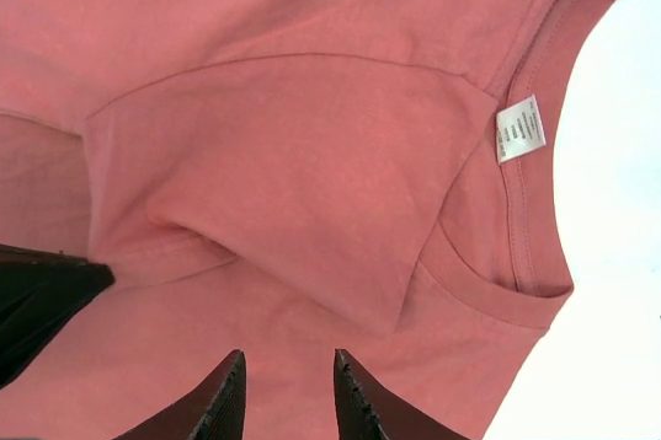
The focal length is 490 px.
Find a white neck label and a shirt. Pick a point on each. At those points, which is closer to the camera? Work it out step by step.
White neck label: at (517, 127), depth ≈ 24.4 cm
Shirt: at (298, 175), depth ≈ 27.7 cm
Depths: 24.4 < 27.7
Closer: white neck label
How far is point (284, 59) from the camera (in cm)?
26.3
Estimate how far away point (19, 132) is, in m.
0.295
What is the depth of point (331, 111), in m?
0.267
